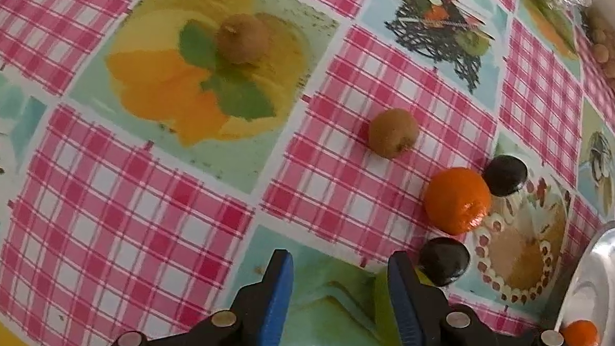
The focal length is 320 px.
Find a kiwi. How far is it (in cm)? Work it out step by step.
Pixel: (394, 132)
Edge pixels: (369, 145), (415, 120)
Size in the image = sqrt((415 - 369)^2 + (145 - 120)^2) = 52 px
Actual size ≈ 2.7 cm
Depth = focal length * actual size / size in the image = 320 * 2.7 / 52 = 16.6 cm
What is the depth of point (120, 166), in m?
0.127
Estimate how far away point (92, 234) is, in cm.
11.7
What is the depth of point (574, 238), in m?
0.234
